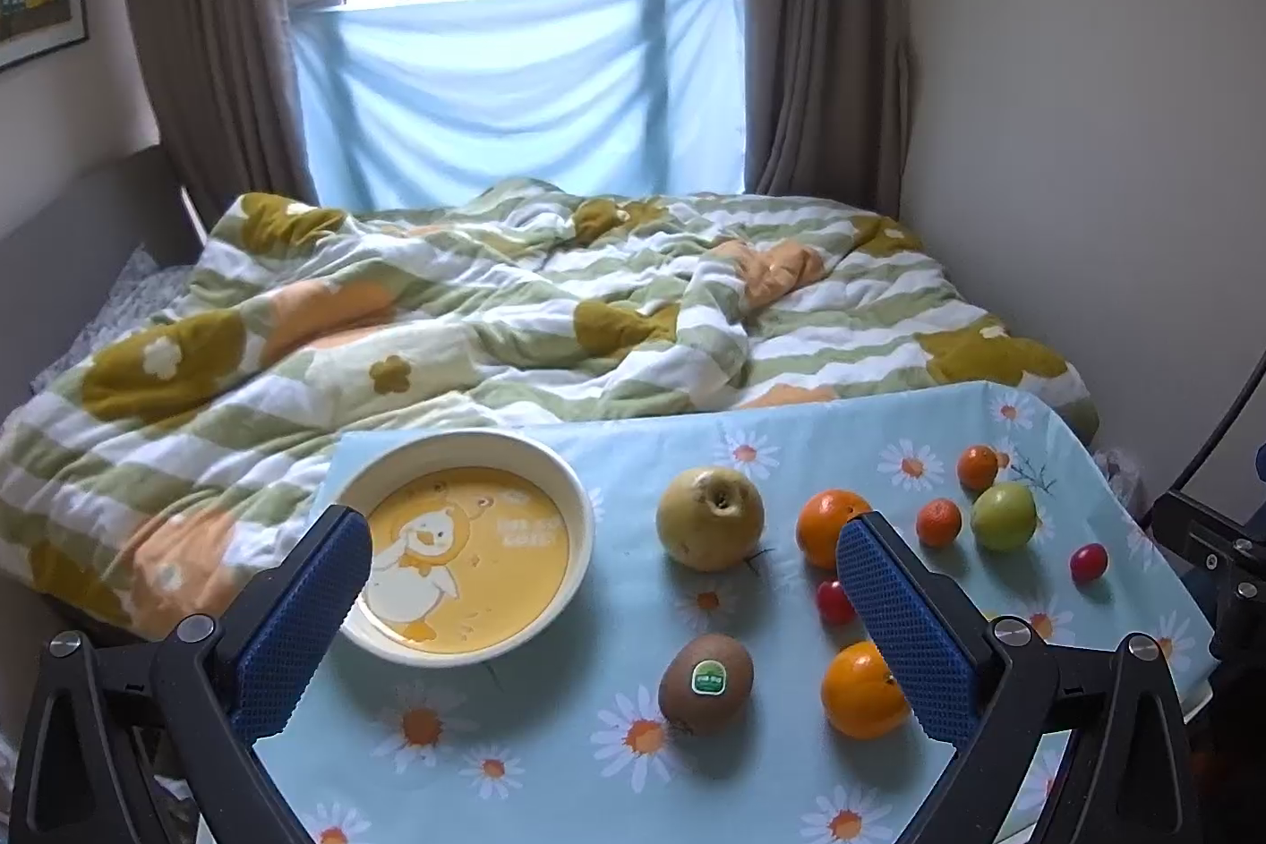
Give a pixel on a kiwi, and its distance along the optical axis in millimetres.
(x=705, y=685), 251 millimeters
Point to a yellow duck bowl.
(x=468, y=559)
Let's figure out how wide the pear at (x=710, y=519) is.
71 millimeters.
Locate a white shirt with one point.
There isn't a white shirt in this view.
